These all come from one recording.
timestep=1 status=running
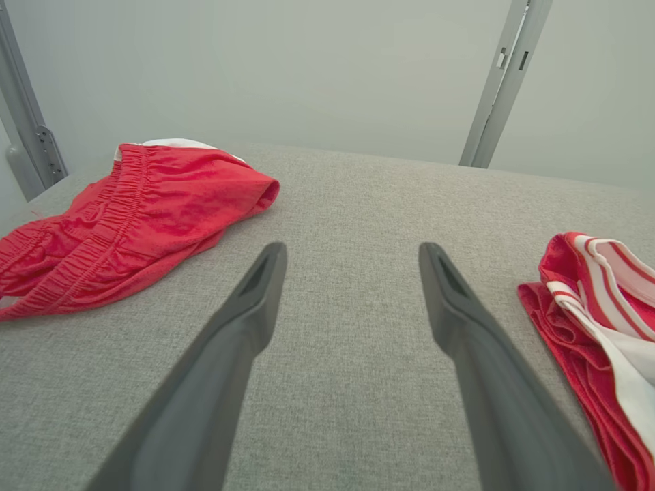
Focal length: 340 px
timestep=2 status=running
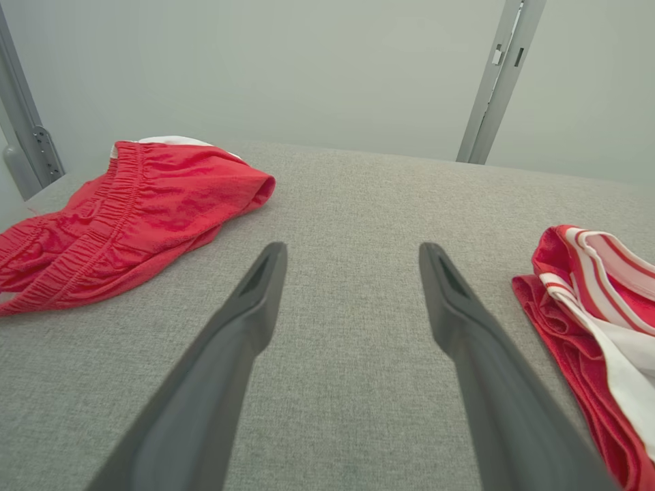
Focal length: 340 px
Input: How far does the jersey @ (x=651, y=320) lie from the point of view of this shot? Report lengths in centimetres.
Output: 20.1cm.
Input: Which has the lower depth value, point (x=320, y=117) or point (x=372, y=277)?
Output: Point (x=372, y=277).
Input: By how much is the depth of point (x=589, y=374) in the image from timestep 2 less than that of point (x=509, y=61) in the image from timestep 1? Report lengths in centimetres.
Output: 45.2cm.
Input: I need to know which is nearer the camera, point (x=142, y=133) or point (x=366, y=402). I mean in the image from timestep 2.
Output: Point (x=366, y=402).
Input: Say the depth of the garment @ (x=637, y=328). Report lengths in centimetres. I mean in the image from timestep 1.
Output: 19.1cm.
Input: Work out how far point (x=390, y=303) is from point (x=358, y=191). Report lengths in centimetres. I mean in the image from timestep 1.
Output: 15.5cm.
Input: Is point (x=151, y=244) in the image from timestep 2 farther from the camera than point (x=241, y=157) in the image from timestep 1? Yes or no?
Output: No.
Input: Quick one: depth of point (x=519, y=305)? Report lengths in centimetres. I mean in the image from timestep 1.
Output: 24.5cm.
